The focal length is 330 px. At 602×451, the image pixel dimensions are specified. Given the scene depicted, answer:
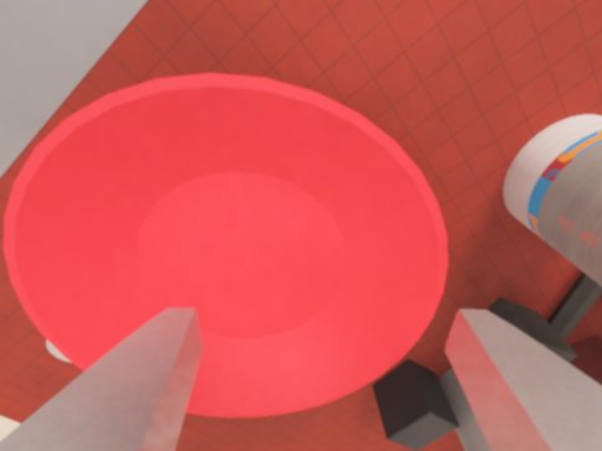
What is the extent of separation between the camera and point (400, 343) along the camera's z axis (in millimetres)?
141

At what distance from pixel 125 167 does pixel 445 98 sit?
0.107 m

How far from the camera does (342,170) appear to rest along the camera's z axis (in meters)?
0.109

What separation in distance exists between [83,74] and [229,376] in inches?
5.39

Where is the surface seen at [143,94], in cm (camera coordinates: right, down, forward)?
(-4.0, -3.3, 8.4)

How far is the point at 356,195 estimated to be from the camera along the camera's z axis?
11.6cm

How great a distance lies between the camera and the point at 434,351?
0.592 ft

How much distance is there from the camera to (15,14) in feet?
0.308

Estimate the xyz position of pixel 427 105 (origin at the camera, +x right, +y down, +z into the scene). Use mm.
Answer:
(43, -41, 113)

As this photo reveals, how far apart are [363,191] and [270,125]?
39mm

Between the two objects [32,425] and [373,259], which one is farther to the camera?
[373,259]

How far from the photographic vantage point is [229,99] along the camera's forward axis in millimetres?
88

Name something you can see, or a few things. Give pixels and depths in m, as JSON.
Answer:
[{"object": "block", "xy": [413, 405], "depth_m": 0.165}, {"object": "plate", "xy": [231, 238], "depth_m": 0.131}, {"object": "pencil", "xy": [575, 305], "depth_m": 0.156}]

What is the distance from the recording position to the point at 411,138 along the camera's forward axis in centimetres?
11.8

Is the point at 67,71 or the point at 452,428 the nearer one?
the point at 67,71

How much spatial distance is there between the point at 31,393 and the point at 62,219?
0.446 feet

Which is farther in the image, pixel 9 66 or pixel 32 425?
pixel 9 66

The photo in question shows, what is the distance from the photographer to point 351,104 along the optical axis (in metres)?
0.111
